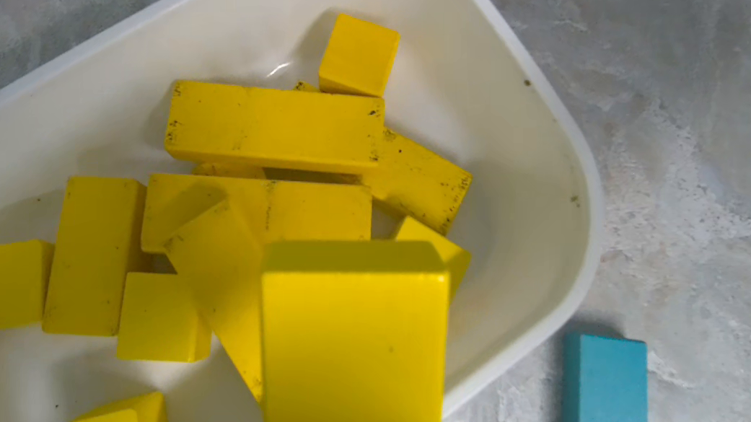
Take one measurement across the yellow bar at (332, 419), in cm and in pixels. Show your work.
Physical size ≈ 2.8 cm
Opposite edges: (263, 419), (440, 421)
Apparent size = sqrt((440 - 263)^2 + (421 - 419)^2) = 177 px
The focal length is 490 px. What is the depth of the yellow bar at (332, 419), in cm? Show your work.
Distance = focal length * physical size / apparent size = 490 * 2.8 / 177 = 7.8 cm
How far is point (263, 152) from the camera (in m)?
0.202
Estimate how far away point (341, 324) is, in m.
0.074
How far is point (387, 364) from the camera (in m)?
0.075
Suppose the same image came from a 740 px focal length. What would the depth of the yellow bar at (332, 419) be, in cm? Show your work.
Distance = focal length * physical size / apparent size = 740 * 2.8 / 177 = 11.7 cm
